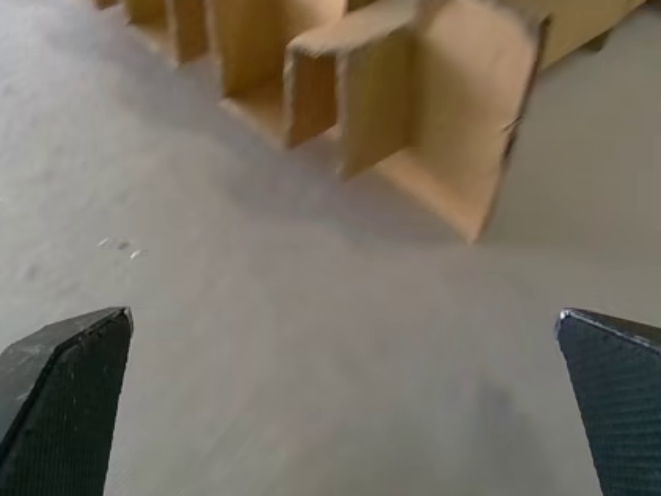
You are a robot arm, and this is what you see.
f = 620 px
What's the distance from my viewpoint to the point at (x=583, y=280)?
137 millimetres
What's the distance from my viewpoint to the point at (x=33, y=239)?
136 millimetres
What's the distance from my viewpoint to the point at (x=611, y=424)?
89 millimetres
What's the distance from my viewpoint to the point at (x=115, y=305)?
126 millimetres
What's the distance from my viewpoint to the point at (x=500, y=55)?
116 millimetres
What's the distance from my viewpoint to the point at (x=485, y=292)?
134 millimetres
